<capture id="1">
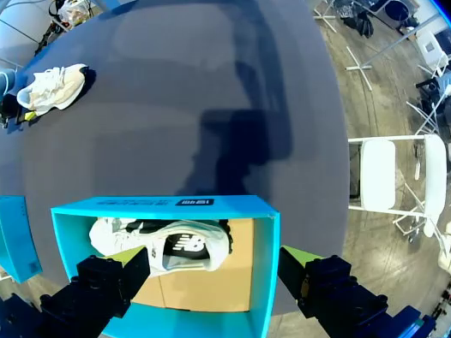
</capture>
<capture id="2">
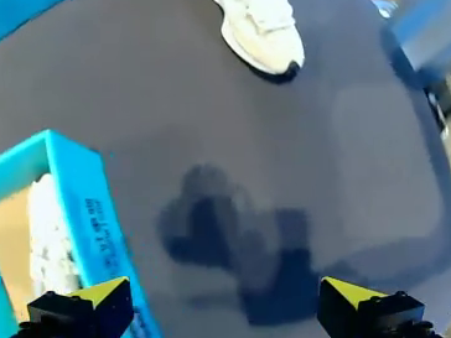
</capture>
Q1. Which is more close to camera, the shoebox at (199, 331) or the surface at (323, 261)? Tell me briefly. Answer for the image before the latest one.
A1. The surface at (323, 261) is nearer the lens.

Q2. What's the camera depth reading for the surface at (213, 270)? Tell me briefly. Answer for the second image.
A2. 36.2 cm or so.

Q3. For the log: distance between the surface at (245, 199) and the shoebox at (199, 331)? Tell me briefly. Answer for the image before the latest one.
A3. Close to 31.3 cm.

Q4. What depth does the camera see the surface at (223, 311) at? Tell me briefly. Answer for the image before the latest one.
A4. It's about 34.0 cm away.

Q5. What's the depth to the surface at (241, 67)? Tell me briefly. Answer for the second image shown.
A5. 41.0 cm.

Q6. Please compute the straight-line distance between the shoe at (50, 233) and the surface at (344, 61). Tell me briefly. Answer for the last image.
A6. I'd say 55.0 cm.

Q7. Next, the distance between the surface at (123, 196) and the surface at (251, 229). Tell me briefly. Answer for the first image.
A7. roughly 27.6 cm

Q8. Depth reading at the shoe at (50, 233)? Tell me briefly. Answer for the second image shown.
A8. Close to 27.9 cm.

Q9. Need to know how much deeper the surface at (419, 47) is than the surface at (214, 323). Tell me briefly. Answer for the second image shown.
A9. 28.5 cm farther.

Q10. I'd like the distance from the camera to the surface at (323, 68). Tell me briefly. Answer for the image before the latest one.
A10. Depth: 35.8 cm.

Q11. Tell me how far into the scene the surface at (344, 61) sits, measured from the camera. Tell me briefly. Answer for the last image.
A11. I'd say 42.4 cm.

